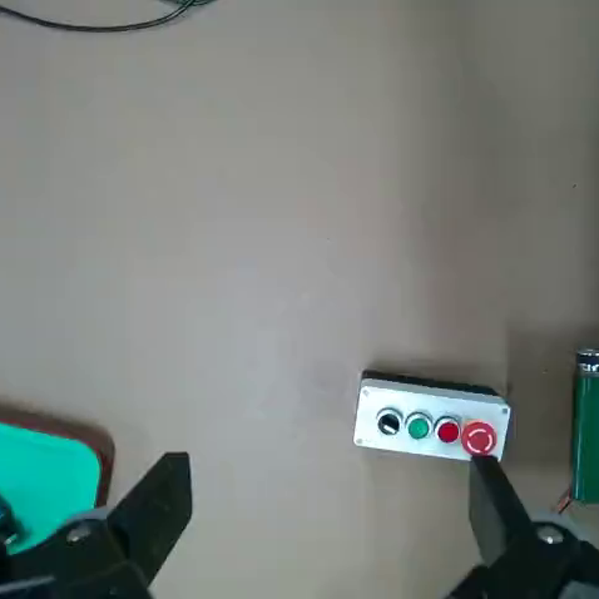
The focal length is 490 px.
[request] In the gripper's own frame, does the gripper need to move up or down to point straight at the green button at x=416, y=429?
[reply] down
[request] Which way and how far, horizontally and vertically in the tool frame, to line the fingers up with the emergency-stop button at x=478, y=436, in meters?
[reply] right: 0.132 m, down: 0.139 m
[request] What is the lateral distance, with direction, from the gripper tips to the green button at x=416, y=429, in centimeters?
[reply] right: 6.6 cm
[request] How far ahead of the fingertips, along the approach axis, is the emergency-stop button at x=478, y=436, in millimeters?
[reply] approx. 361 mm
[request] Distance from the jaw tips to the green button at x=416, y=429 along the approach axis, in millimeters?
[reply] approx. 370 mm
